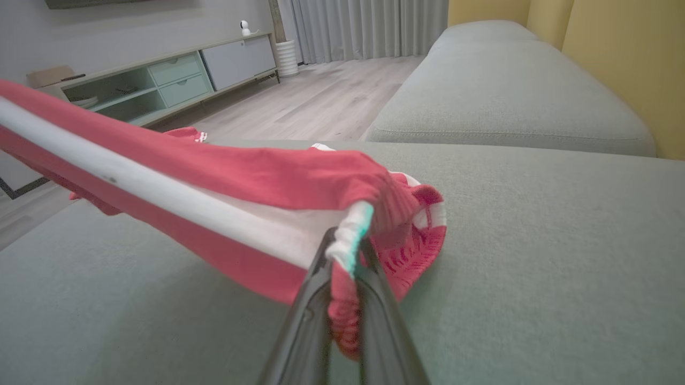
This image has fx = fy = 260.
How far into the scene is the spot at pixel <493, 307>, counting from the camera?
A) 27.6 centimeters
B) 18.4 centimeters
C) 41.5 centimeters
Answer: B
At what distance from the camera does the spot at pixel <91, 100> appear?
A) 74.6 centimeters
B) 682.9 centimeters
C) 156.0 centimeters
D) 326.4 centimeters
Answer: C
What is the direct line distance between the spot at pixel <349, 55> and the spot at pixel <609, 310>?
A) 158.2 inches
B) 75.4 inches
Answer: A
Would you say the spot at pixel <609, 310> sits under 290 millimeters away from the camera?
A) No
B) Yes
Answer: B
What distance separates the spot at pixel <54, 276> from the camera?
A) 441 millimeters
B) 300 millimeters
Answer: B
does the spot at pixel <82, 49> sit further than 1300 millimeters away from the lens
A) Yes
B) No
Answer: A
